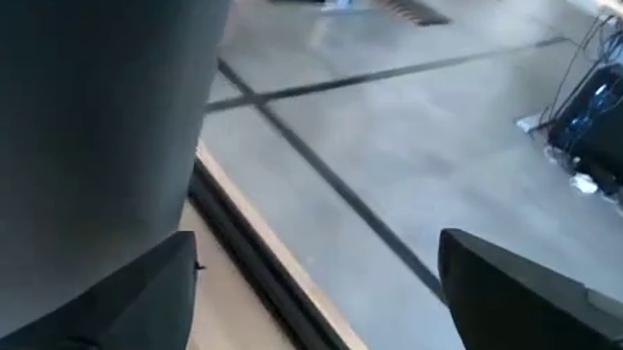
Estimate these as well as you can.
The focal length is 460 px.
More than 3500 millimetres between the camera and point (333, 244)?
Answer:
No
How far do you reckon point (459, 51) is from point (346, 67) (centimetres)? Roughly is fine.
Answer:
106 centimetres
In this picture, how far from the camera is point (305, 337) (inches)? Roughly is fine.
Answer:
11 inches
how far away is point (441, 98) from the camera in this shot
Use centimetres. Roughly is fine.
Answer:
266 centimetres
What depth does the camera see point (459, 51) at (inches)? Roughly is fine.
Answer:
127 inches
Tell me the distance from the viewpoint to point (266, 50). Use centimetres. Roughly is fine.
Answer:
251 centimetres
